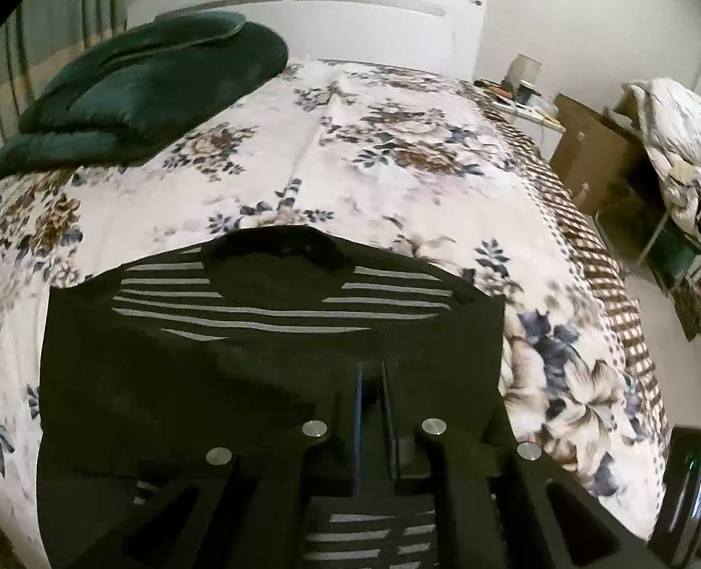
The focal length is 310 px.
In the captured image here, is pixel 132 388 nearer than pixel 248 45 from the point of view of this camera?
Yes

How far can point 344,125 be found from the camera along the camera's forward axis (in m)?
0.594

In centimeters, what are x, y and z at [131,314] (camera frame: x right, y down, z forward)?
(-24.4, 3.3, 27.7)

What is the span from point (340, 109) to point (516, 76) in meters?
1.160

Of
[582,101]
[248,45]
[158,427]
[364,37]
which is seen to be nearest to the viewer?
[158,427]

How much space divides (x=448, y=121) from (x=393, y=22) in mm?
793

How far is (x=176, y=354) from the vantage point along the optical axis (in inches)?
10.23

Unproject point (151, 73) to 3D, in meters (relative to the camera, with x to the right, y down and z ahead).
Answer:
(-0.429, -0.446, 0.431)

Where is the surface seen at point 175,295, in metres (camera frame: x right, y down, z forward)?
(-0.195, 0.012, 0.302)

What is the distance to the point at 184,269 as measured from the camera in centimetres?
32.4

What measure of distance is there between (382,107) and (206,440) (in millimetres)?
793

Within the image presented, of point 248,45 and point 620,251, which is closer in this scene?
point 248,45

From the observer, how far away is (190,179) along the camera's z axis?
44.1 cm

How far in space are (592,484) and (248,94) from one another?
1.051 m

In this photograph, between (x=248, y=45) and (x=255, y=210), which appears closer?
(x=255, y=210)

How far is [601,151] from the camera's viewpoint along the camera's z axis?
1.037 meters

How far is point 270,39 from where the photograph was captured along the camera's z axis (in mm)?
726

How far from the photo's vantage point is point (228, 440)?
8.67 inches

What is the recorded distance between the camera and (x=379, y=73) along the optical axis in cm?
96.3

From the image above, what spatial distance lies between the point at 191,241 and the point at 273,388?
0.232 m

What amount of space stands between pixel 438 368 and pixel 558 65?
5.937ft

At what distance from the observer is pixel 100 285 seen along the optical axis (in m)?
0.293

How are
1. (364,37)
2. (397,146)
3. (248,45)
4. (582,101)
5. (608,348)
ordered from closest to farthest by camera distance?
(608,348) < (397,146) < (248,45) < (364,37) < (582,101)
